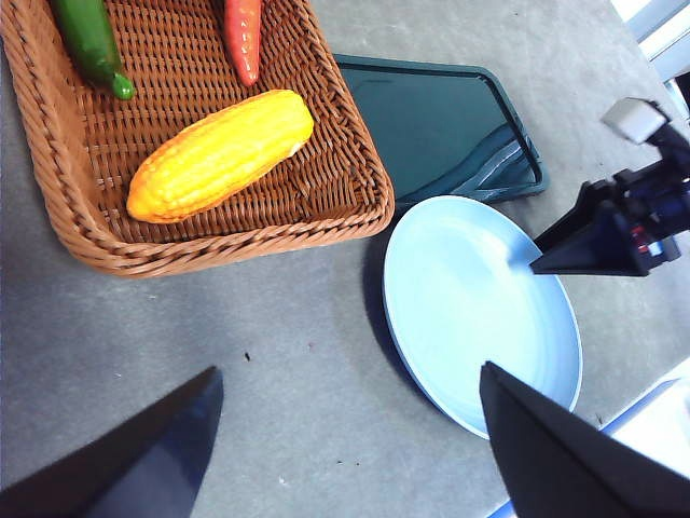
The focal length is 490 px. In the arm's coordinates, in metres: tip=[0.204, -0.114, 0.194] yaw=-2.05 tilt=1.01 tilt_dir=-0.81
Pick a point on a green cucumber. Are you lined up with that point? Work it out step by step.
Green cucumber: at (93, 43)
Spot straight below the gripper: (201, 481)
Error right in the picture ≈ -0.110 m
Error up in the picture ≈ 0.221 m
Picture right, in the arm's axes = (cos(yaw), sin(yaw)) = (cos(-2.05), sin(-2.05)) = (-0.461, -0.887)
Picture up, in the arm's axes = (-sin(yaw), cos(yaw)) = (0.887, -0.461)
Move = error right · picture right + error up · picture up = -0.110 · (-0.461, -0.887) + 0.221 · (0.887, -0.461) = (0.247, -0.004) m
Target = tip + move = (0.204, -0.114) + (0.247, -0.004) = (0.451, -0.118) m
Length of the move = √(0.247² + (-0.004)²) = 0.247 m
Lined up (within 0.02 m)? 0.247 ≥ 0.02, so no
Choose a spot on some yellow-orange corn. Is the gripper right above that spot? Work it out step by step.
Yellow-orange corn: at (220, 155)
Spot straight below the gripper: (201, 481)
Error right in the picture ≈ -0.030 m (measured in the arm's xy plane; from this camera angle, the point appears right of the landing spot)
Error up in the picture ≈ 0.160 m
Picture right, in the arm's axes = (cos(yaw), sin(yaw)) = (cos(-2.05), sin(-2.05)) = (-0.461, -0.887)
Picture up, in the arm's axes = (-sin(yaw), cos(yaw)) = (0.887, -0.461)
Move = error right · picture right + error up · picture up = -0.030 · (-0.461, -0.887) + 0.160 · (0.887, -0.461) = (0.156, -0.047) m
Target = tip + move = (0.204, -0.114) + (0.156, -0.047) = (0.360, -0.161) m
Length of the move = √(0.156² + (-0.047)²) = 0.163 m
Lined up (within 0.02 m)? 0.163 ≥ 0.02, so no
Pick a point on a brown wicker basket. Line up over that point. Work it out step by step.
Brown wicker basket: at (247, 243)
Spot straight below the gripper: (201, 481)
Error right in the picture ≈ -0.009 m (measured in the arm's xy plane; from this camera angle, the point appears right of the landing spot)
Error up in the picture ≈ 0.104 m
Picture right, in the arm's axes = (cos(yaw), sin(yaw)) = (cos(-2.05), sin(-2.05)) = (-0.461, -0.887)
Picture up, in the arm's axes = (-sin(yaw), cos(yaw)) = (0.887, -0.461)
Move = error right · picture right + error up · picture up = -0.009 · (-0.461, -0.887) + 0.104 · (0.887, -0.461) = (0.096, -0.040) m
Target = tip + move = (0.204, -0.114) + (0.096, -0.040) = (0.300, -0.154) m
Length of the move = √(0.096² + (-0.040)²) = 0.104 m
Lined up before the move (within 0.02 m)? 0.104 ≥ 0.02, so no
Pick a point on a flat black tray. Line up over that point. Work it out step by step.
Flat black tray: at (431, 120)
Spot straight below the gripper: (201, 481)
Error right in the picture ≈ 0.167 m
Error up in the picture ≈ 0.337 m
Picture right, in the arm's axes = (cos(yaw), sin(yaw)) = (cos(-2.05), sin(-2.05)) = (-0.461, -0.887)
Picture up, in the arm's axes = (-sin(yaw), cos(yaw)) = (0.887, -0.461)
Move = error right · picture right + error up · picture up = 0.167 · (-0.461, -0.887) + 0.337 · (0.887, -0.461) = (0.222, -0.303) m
Target = tip + move = (0.204, -0.114) + (0.222, -0.303) = (0.426, -0.417) m
Length of the move = √(0.222² + (-0.303)²) = 0.376 m
Lined up before the move (within 0.02 m)? 0.376 ≥ 0.02, so no
